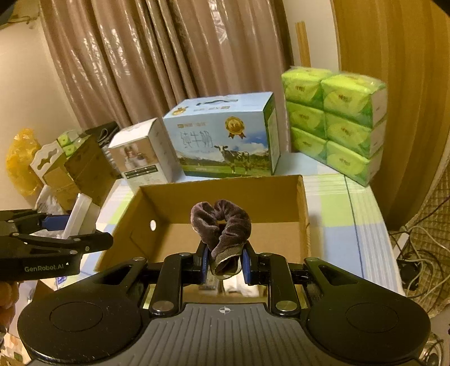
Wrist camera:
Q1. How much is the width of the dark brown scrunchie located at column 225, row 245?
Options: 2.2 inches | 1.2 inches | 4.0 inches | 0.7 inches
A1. 1.2 inches

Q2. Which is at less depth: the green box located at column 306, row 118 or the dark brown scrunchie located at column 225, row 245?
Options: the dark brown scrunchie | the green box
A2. the dark brown scrunchie

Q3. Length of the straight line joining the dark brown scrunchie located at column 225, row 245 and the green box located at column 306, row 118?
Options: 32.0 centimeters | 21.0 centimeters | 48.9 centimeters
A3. 48.9 centimeters

